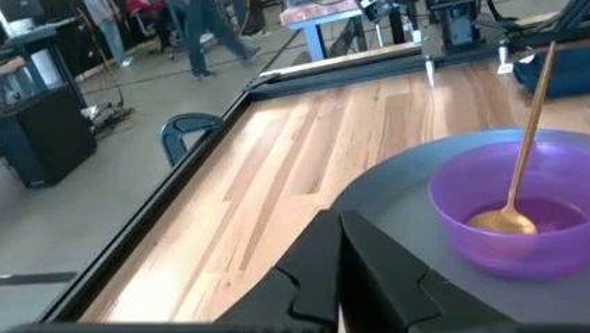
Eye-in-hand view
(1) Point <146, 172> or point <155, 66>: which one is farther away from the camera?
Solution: point <155, 66>
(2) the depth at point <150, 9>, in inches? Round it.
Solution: 201 in
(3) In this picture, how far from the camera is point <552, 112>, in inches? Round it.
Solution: 19 in
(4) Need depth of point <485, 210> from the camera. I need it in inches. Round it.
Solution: 14 in
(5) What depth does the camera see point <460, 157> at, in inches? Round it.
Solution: 14 in
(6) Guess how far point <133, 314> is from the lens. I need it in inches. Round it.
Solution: 15 in
